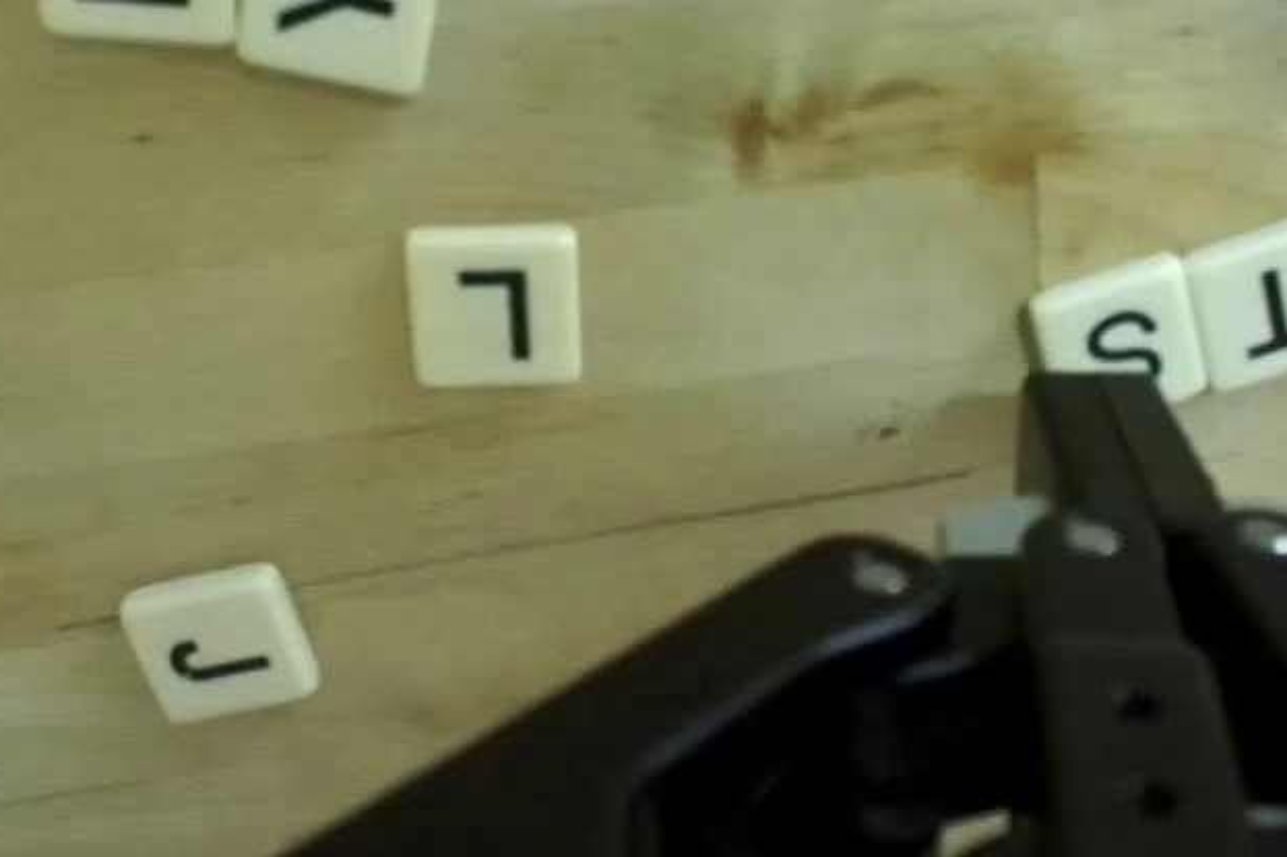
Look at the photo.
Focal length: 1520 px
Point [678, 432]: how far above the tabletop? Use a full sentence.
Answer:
Measured up from the tabletop, point [678, 432] is at 0.0 inches.
